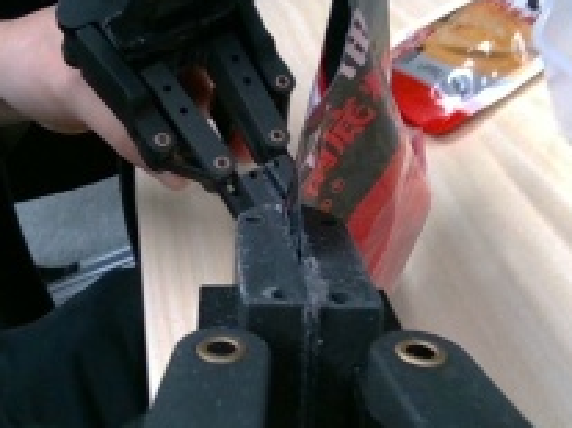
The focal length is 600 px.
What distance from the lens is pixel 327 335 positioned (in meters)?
0.076

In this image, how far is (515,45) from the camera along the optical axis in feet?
1.031

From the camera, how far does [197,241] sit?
0.303 m

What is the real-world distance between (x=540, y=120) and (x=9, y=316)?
430mm

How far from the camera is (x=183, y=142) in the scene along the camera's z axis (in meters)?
0.212

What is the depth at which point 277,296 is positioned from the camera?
7.9 cm

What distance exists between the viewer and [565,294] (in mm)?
221

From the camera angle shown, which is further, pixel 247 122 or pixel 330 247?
pixel 247 122

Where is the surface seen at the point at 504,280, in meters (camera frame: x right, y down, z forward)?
(0.080, 0.025, 0.232)

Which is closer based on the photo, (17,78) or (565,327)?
(565,327)

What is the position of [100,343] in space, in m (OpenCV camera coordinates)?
(-0.104, 0.072, 0.327)

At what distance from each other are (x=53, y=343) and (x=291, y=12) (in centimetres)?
29.2

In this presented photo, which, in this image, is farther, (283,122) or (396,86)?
(396,86)

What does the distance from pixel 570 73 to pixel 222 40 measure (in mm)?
127

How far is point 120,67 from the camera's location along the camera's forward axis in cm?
20.9

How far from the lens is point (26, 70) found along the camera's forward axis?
0.271 meters

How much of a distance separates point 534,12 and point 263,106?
0.616ft
